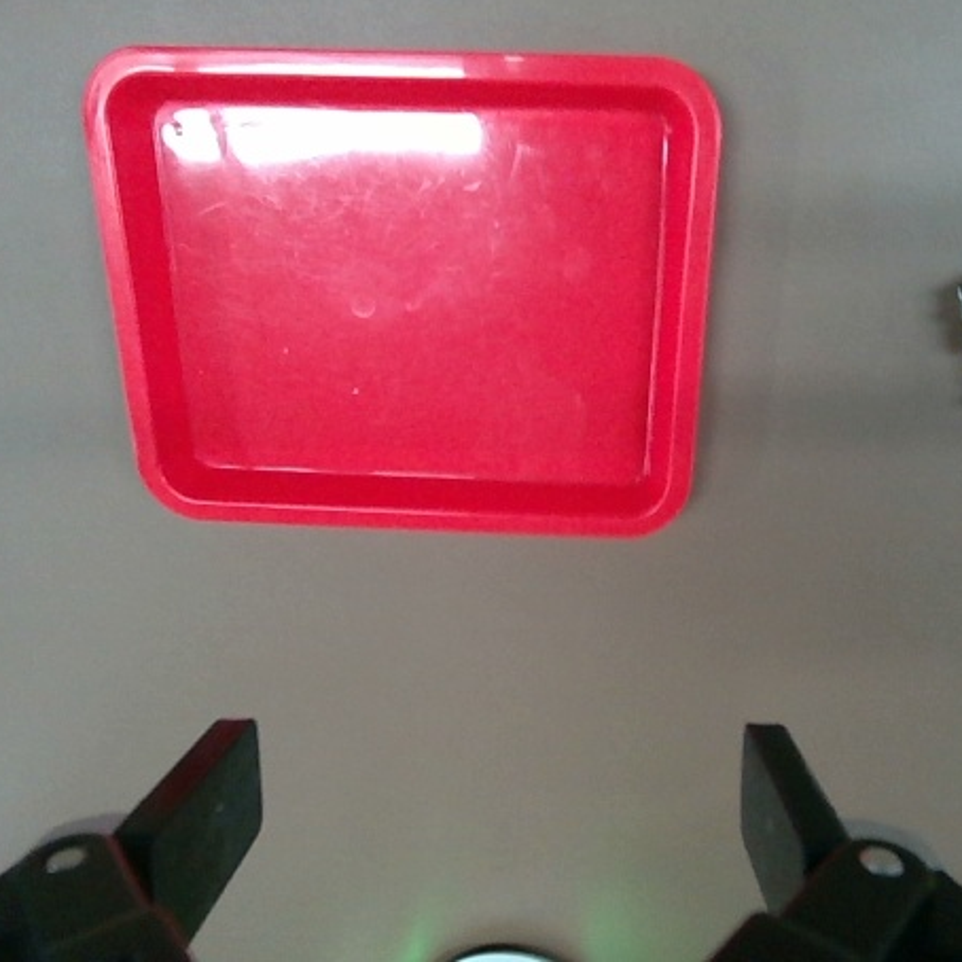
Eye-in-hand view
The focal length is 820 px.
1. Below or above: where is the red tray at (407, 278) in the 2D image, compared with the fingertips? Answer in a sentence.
In the 2D image, the red tray at (407, 278) is above the fingertips.
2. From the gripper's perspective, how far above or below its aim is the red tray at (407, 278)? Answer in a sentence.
Aligning the fingers with the red tray, as seen in the wrist camera, takes a vertical move of 141mm up.
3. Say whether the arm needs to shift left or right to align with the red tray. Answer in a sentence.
Measured against the claw, the red tray lies left.
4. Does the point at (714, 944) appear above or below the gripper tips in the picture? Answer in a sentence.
The point at (714, 944) appears below the gripper tips in the picture.
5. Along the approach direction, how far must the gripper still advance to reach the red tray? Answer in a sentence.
Moving straight along its axis, the tool tip reaches the level of the red tray after 325mm.
